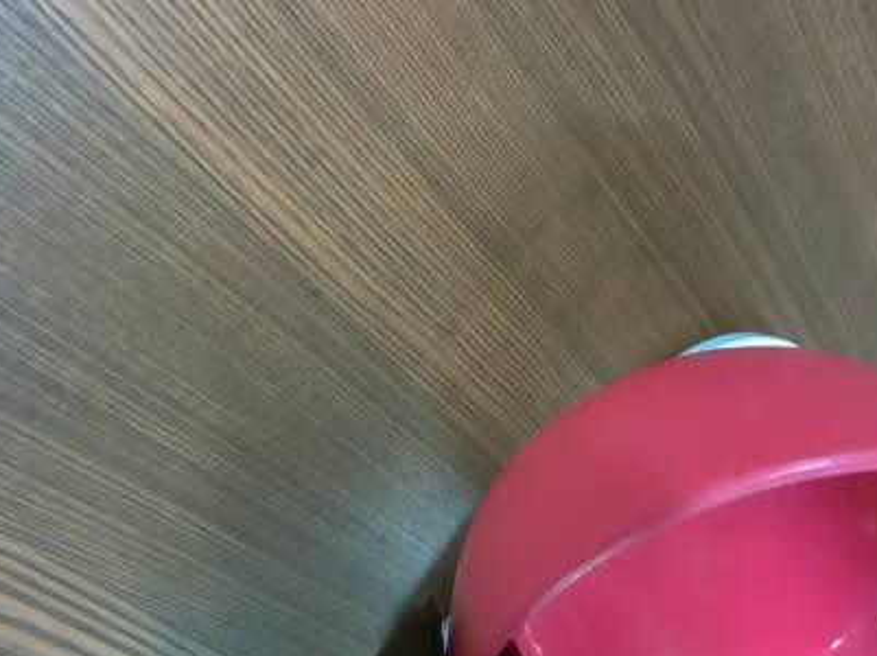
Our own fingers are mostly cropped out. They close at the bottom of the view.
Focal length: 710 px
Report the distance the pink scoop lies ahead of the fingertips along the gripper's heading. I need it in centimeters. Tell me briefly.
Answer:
Still 2.4 cm.
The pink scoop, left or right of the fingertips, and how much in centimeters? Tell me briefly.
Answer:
Close to 6.2 cm to the right.
